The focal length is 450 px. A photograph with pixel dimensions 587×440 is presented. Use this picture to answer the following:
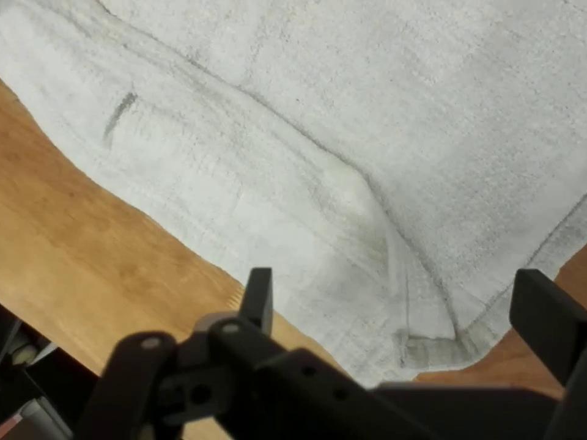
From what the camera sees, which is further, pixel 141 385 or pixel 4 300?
pixel 4 300

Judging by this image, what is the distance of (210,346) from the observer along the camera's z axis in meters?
0.11

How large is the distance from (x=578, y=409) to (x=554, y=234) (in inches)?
6.19

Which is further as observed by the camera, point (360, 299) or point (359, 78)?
point (360, 299)

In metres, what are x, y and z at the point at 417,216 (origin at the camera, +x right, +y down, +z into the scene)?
(0.064, -0.002, 0.229)

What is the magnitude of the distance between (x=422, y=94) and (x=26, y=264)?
0.923 feet

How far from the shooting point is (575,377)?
0.288 ft

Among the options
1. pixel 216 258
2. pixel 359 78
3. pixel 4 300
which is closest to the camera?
pixel 359 78

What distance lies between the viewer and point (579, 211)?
0.21 m

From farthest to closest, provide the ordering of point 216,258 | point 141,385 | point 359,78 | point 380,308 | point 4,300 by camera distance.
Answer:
point 4,300 → point 216,258 → point 380,308 → point 359,78 → point 141,385

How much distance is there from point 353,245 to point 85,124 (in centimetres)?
17.5

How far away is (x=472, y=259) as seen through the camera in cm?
22.6

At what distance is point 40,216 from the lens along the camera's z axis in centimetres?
30.2

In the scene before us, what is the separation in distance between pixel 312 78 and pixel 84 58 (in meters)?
0.14

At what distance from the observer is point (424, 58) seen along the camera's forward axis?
8.09 inches

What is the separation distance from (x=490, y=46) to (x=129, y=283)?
0.25m

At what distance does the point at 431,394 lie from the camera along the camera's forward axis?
0.304 ft

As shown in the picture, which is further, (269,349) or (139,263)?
(139,263)

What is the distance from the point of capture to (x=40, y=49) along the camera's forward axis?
0.27 meters

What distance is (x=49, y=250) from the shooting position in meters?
0.31

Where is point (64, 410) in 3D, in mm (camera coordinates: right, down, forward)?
(-444, 371, 886)

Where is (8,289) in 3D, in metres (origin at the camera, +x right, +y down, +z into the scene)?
(-0.202, 0.050, 0.326)

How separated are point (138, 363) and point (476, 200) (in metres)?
0.17
